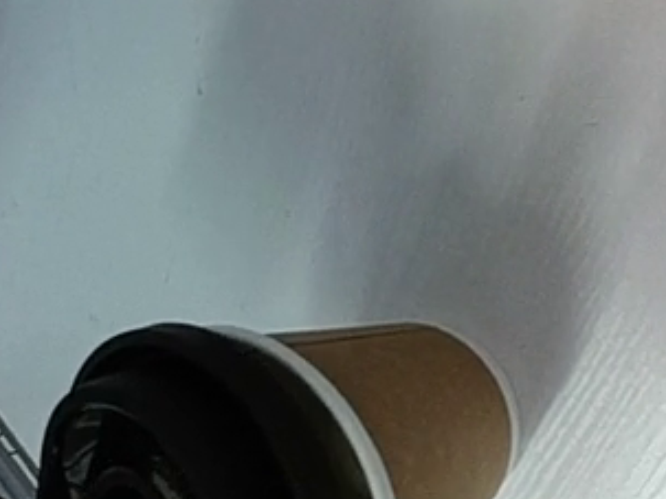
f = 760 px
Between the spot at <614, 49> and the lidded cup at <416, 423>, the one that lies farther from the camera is the spot at <614, 49>.
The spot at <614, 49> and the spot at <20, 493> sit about 38.5 cm from each other.
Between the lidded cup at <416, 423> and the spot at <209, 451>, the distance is 4.9 cm.
